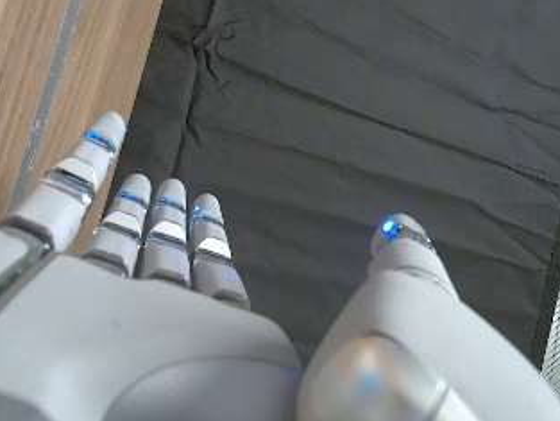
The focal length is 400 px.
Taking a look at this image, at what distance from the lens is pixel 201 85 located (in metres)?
0.600

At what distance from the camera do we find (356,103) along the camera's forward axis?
69.1 centimetres

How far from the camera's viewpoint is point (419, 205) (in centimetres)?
73.7

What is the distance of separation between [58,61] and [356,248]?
561 millimetres

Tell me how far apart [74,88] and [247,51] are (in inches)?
15.63

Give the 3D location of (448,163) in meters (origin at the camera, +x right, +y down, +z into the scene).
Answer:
(0.301, -0.081, 0.750)

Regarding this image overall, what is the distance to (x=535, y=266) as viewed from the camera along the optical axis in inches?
32.20

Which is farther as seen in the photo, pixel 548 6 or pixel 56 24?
pixel 548 6

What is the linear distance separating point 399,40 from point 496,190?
31.7cm

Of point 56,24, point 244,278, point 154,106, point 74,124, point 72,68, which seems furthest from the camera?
point 244,278

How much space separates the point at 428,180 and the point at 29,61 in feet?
2.209

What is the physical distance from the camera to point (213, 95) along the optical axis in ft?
1.992

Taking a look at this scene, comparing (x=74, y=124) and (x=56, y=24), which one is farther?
(x=74, y=124)

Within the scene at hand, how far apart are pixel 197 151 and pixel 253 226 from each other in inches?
5.60

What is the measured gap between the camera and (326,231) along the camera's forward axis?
683 mm

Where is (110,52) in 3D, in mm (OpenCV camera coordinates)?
(-151, -129, 329)

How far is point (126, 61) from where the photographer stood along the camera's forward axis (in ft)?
1.260

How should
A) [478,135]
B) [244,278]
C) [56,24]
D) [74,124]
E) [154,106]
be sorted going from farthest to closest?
1. [478,135]
2. [244,278]
3. [154,106]
4. [74,124]
5. [56,24]

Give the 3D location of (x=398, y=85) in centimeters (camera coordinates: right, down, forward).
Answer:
(20.6, -20.7, 71.5)

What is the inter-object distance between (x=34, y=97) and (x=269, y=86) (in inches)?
18.06

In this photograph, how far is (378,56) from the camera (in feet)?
2.298

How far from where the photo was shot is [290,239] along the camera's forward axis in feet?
2.173

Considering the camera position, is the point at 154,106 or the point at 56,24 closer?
the point at 56,24
